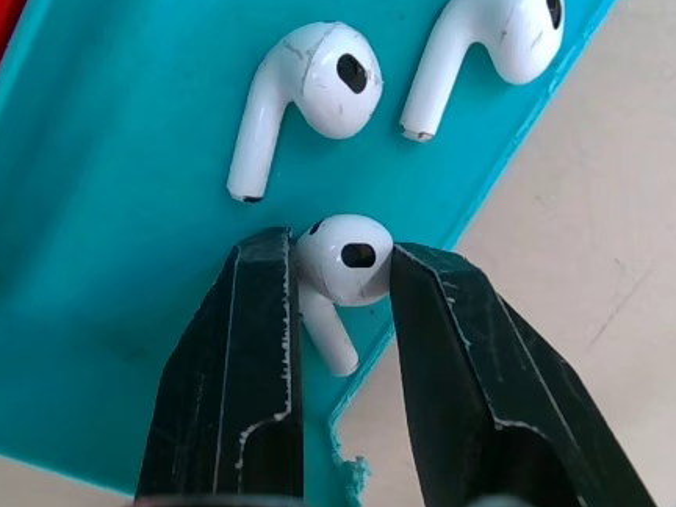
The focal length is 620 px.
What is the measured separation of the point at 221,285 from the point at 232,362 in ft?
0.046

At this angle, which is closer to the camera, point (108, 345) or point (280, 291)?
point (280, 291)

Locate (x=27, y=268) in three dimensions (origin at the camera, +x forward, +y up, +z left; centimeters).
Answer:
(9.7, -0.2, 5.0)

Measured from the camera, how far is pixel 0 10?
0.060 metres

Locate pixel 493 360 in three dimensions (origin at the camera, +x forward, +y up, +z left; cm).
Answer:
(6.9, -1.2, -1.7)

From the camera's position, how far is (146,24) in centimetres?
8.7

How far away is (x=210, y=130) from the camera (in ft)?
0.316

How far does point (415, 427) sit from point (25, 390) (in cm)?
5.5

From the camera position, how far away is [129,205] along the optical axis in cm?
9.8

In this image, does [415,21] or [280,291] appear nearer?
[280,291]

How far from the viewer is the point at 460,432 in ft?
0.221

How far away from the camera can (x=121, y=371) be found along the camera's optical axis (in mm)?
103

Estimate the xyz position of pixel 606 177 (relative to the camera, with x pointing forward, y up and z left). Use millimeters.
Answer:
(113, 14, -48)

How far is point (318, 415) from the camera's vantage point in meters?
0.118

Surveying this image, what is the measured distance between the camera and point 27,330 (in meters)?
0.096

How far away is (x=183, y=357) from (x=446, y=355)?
0.030m

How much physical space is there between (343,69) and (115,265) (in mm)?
50

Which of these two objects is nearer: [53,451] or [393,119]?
[53,451]

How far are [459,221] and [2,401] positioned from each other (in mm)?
79

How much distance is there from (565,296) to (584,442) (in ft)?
0.203

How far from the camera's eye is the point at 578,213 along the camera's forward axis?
115 millimetres
